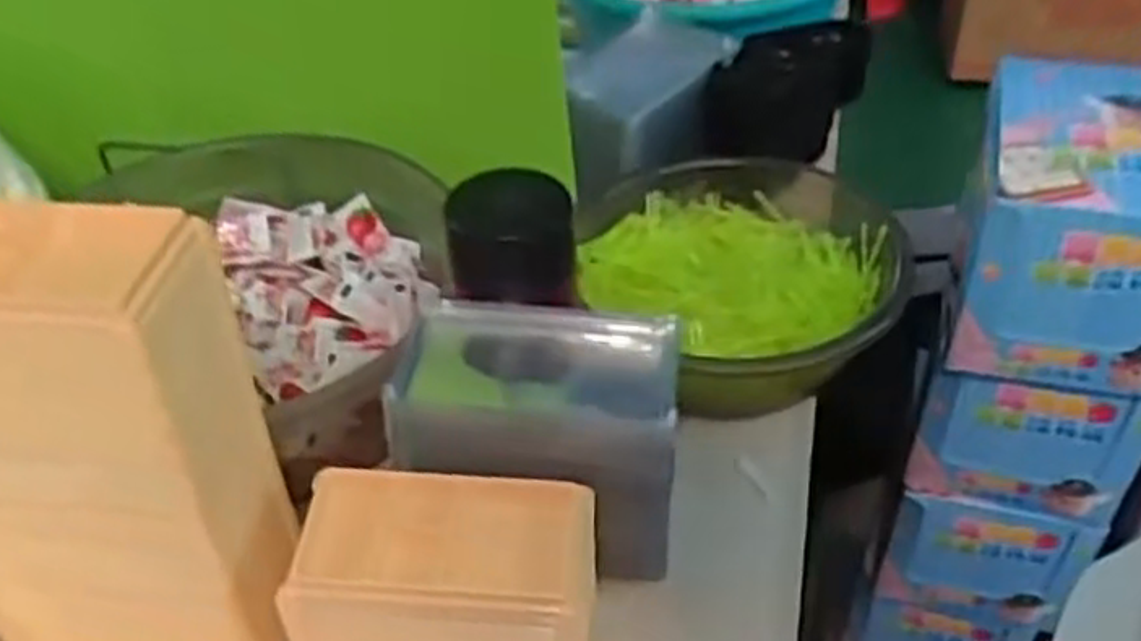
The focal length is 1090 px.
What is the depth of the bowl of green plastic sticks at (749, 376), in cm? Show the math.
Edges: (677, 391), (912, 254)
Physical size ≈ 17.3 cm
Size in pixels = √((912 - 677)² + (391 - 254)²) = 272 px
Distance from the camera = focal length · physical size / size in pixels = 1090 · 17.3 / 272 = 69.3 cm
